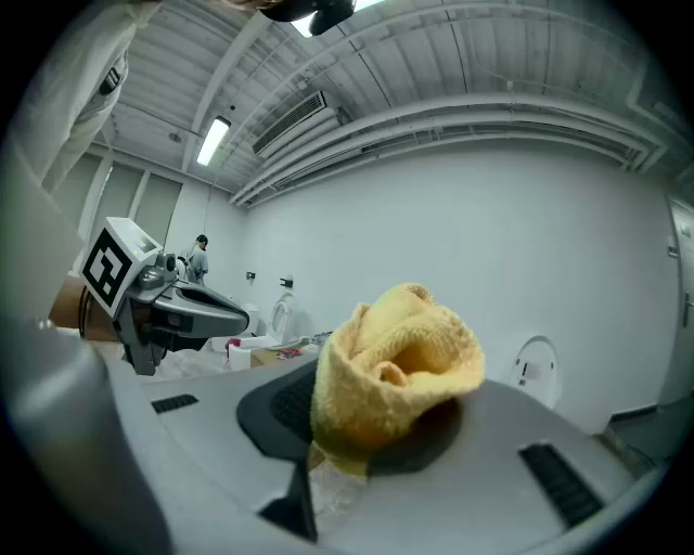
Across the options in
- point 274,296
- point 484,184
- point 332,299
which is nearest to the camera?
point 484,184

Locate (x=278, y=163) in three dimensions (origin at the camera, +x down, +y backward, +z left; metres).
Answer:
(-1.400, -1.747, 0.917)

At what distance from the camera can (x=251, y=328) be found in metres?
2.007

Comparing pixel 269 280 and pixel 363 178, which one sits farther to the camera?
pixel 269 280

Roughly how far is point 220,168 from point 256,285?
2366 millimetres

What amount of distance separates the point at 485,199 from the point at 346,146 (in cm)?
130.5

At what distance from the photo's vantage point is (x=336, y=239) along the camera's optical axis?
1.692 metres

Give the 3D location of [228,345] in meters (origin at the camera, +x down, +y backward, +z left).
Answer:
(0.680, -1.267, 1.157)

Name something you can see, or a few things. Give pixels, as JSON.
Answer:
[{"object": "cloth", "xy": [396, 364]}]

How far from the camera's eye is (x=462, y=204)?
1.035 m

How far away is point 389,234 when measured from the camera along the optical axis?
4.455 feet

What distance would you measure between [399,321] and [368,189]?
1.727m

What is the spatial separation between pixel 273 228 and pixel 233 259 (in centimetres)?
148.2

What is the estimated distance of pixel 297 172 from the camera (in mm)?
2055

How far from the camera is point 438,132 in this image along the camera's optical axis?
1.041m

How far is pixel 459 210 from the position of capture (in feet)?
3.435

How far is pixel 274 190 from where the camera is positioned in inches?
98.95
